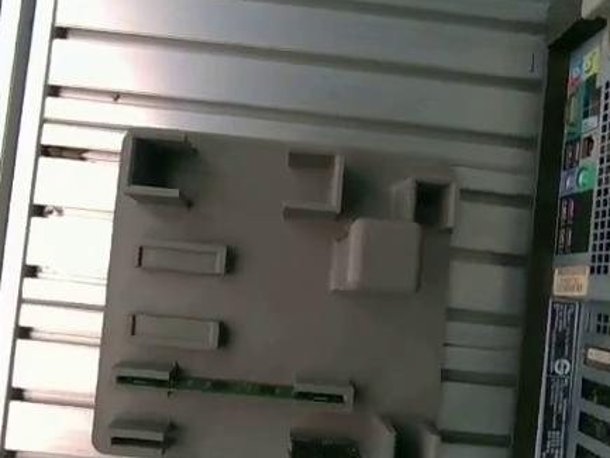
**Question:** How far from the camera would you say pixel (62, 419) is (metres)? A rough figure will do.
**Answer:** 0.35 m or so.

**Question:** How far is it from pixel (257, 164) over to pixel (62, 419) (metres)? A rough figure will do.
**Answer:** ~0.21 m

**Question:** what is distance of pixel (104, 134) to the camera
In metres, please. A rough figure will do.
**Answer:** 0.36 m from the camera.

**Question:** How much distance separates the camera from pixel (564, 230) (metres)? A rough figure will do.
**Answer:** It's 0.35 m away.

